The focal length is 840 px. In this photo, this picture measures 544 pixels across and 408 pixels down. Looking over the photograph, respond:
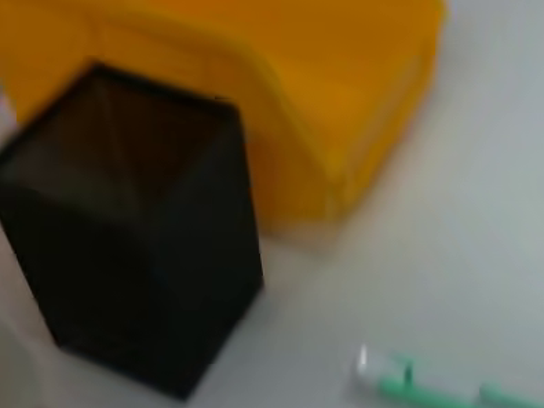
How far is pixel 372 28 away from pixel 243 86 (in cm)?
12.9

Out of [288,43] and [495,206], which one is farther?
[288,43]

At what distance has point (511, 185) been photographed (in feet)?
1.41

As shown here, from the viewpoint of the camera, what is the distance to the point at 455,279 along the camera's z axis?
0.39m

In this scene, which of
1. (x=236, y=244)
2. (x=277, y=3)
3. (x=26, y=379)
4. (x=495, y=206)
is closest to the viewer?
(x=26, y=379)

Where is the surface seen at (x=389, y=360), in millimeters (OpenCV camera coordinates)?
(50, 67, 358)

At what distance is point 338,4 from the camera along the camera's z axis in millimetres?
459

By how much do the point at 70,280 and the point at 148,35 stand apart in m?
0.11

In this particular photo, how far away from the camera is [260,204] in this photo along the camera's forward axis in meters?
0.42

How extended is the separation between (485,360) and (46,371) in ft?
0.63

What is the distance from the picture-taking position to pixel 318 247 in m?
0.41

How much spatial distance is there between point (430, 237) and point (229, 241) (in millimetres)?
114

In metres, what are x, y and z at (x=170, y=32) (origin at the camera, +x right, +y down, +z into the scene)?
(-0.042, -0.072, 0.354)

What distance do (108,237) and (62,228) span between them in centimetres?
2.0

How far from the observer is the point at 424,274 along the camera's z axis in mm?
394

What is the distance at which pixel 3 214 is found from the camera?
1.037 ft

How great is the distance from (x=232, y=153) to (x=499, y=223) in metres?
0.16

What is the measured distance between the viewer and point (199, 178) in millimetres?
308

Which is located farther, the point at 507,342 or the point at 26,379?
the point at 507,342

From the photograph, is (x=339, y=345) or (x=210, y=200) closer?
(x=210, y=200)

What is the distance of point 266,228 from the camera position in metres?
0.42

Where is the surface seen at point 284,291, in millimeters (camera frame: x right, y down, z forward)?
(6, 41, 395)

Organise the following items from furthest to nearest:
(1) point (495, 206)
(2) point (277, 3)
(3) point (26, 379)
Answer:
(2) point (277, 3)
(1) point (495, 206)
(3) point (26, 379)
